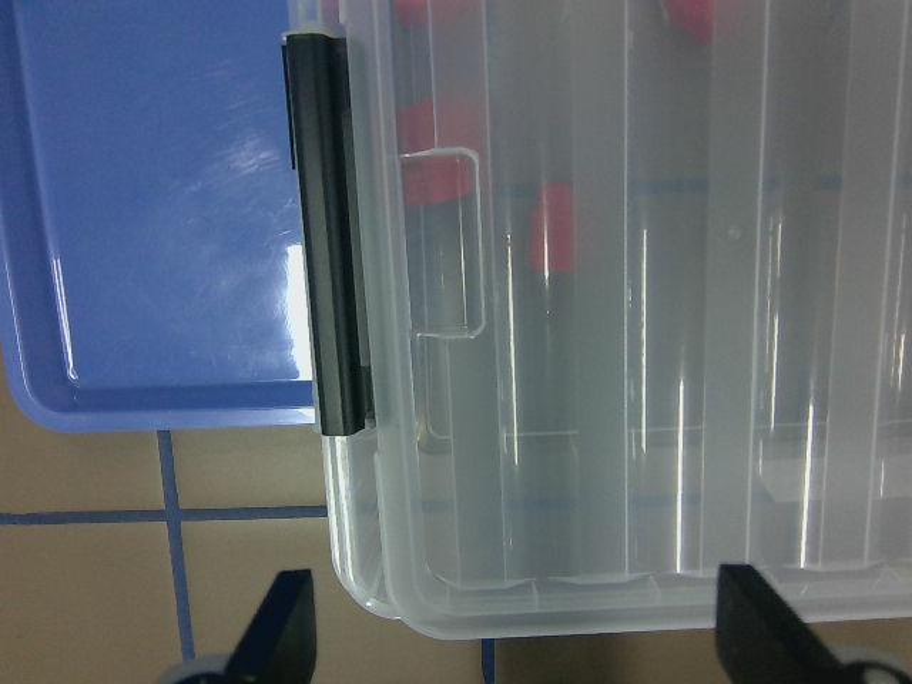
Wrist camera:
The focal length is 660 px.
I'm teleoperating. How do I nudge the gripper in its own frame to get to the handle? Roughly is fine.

Left: 7 cm, up: 9 cm and forward: 14 cm

